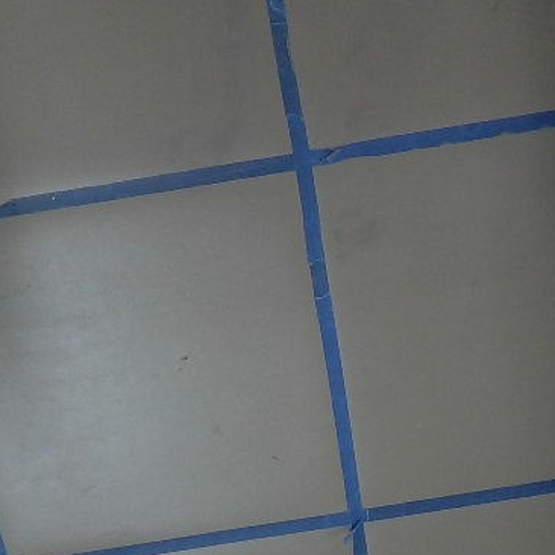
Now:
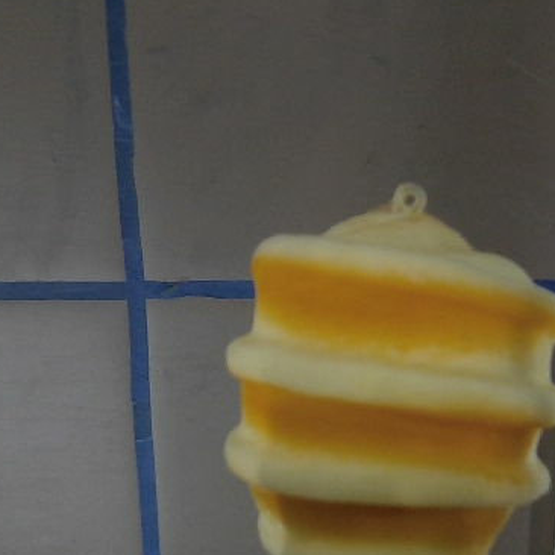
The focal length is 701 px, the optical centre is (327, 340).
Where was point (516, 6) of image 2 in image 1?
out of view
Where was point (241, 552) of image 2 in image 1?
[419, 387]
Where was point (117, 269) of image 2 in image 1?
[284, 143]
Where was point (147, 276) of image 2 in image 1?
[311, 145]
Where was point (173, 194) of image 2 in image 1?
[326, 66]
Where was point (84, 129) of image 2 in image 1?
[242, 19]
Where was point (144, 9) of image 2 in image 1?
out of view
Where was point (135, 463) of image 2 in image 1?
[317, 319]
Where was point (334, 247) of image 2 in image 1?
moved
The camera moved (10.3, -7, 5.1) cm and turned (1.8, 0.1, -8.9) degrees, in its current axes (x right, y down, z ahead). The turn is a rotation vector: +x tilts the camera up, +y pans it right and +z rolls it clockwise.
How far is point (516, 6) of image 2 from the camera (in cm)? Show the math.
In image 1: out of view, so can't triangulate
Depth ≈ 34.3 cm
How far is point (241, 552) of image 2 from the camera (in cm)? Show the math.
In image 1: (419, 387)
Lens distortion: small
With the camera's turn undone = (419, 387) rotated by (-1.8, -0.1, 8.9) degrees = (408, 423)
Parallax in x = 408 - 241 = 167 px
Pixels from centre = 408 - 327 = 81 px
Depth = (focal length × move right - pixels from centre × move ahead) / parallax = (701 × 10.3 - 81 × 5.1) / 167 = (7220.3 - 413.1) / 167 = 6807.2 / 167 = 40.8 cm
